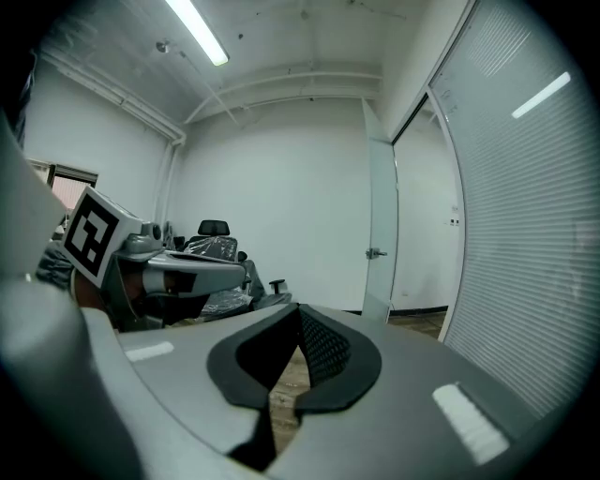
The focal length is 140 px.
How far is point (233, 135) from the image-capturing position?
1919mm

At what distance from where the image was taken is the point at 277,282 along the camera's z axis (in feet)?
5.736

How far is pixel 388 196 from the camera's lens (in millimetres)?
1091

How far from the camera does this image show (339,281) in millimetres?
1697

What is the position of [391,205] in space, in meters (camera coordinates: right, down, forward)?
(0.838, -0.293, 1.163)

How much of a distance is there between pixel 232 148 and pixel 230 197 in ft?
2.731

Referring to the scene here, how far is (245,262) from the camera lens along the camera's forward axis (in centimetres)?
179.0

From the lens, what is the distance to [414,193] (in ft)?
4.906

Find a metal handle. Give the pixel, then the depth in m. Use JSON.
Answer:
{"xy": [375, 253], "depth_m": 0.850}

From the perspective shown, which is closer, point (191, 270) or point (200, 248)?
point (191, 270)

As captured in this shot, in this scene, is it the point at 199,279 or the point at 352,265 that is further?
the point at 352,265

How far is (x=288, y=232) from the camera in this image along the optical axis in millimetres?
1789

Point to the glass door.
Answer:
(382, 205)

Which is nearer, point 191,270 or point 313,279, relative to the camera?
point 191,270

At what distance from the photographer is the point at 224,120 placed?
77.10 inches

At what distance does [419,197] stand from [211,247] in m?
2.549

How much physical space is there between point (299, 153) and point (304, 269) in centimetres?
155.8

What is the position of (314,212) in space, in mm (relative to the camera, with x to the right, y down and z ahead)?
(171, -313, 1740)

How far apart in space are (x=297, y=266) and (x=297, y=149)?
158.7 cm
